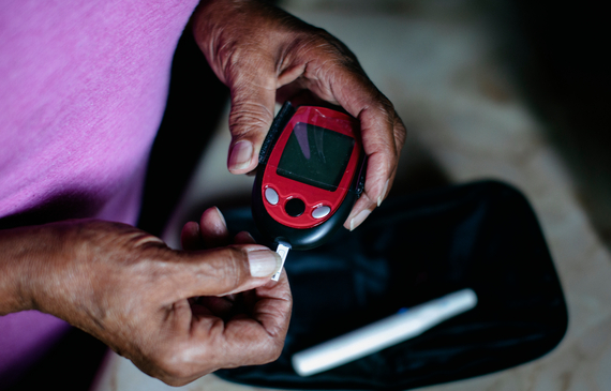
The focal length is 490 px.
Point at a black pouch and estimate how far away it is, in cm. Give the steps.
Location: (422, 274)
Opposite edges: (217, 374), (551, 261)
Apparent size = √((551 - 217)² + (374 - 261)²) = 353 px
Physical size ≈ 20.9 cm
Distance = focal length × physical size / apparent size = 490 × 20.9 / 353 = 29.0 cm
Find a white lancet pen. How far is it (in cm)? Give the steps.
Location: (382, 332)
Opposite edges: (296, 369), (476, 296)
Apparent size = √((476 - 296)² + (369 - 296)²) = 194 px
Physical size ≈ 10.7 cm
Distance = focal length × physical size / apparent size = 490 × 10.7 / 194 = 27.0 cm
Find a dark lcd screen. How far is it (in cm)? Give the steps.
Location: (315, 156)
Opposite edges: (280, 156), (349, 155)
Apparent size = √((349 - 280)² + (156 - 155)²) = 69 px
Physical size ≈ 3.5 cm
Distance = focal length × physical size / apparent size = 490 × 3.5 / 69 = 24.9 cm
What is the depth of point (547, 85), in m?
0.358
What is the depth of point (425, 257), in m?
0.301
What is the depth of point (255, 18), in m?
0.271
